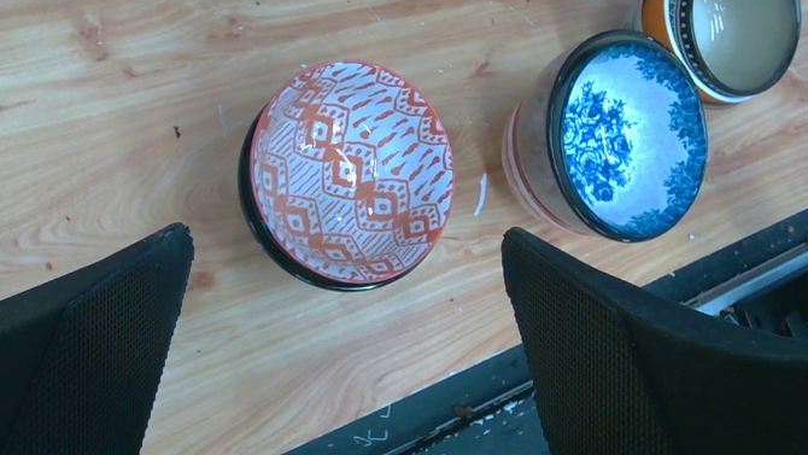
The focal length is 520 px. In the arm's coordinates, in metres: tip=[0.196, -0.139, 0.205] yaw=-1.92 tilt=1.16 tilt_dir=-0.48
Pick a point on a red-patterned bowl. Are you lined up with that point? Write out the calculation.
Red-patterned bowl: pixel (350, 152)
Spot straight below the gripper: (277, 268)
Error right in the image: about 0.045 m
Error up in the image: about 0.074 m
Image right, in the arm's axes = (cos(yaw), sin(yaw)) = (cos(-1.92), sin(-1.92)) = (-0.342, -0.940)
Image up, in the arm's axes = (-sin(yaw), cos(yaw)) = (0.940, -0.342)
Move = error right * image right + error up * image up = 0.045 * (-0.342, -0.940) + 0.074 * (0.940, -0.342) = (0.054, -0.068) m
New position = tip + move = (0.196, -0.139) + (0.054, -0.068) = (0.250, -0.207) m
Length of the move = sqrt(0.054^2 + (-0.068)^2) = 0.087 m
Lined up (within 0.02 m)? 0.087 >= 0.02, so no
